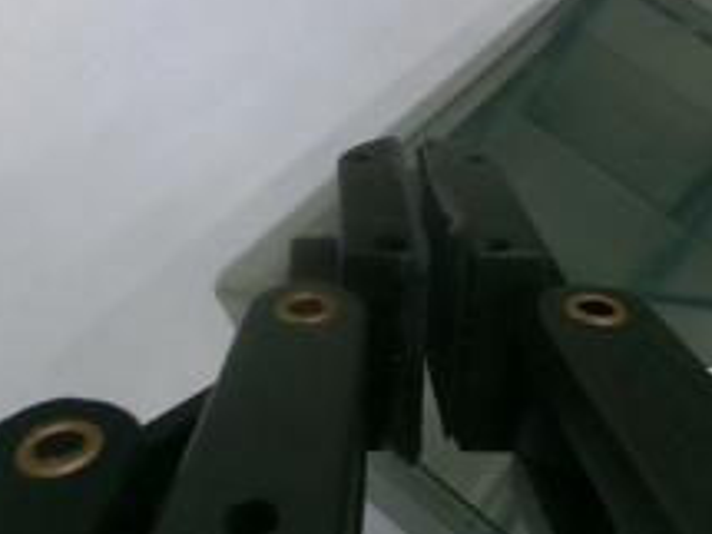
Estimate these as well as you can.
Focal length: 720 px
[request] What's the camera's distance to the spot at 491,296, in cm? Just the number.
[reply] 8.6
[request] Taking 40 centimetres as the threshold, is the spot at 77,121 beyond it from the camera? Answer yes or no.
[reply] No
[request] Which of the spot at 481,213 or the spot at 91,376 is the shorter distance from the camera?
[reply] spot at 481,213
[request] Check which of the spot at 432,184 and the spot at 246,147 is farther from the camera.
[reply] spot at 246,147
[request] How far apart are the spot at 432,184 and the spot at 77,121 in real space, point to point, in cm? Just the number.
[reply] 15.5
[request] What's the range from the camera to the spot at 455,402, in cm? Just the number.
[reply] 9.2
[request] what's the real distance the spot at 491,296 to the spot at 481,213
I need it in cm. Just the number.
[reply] 1.4
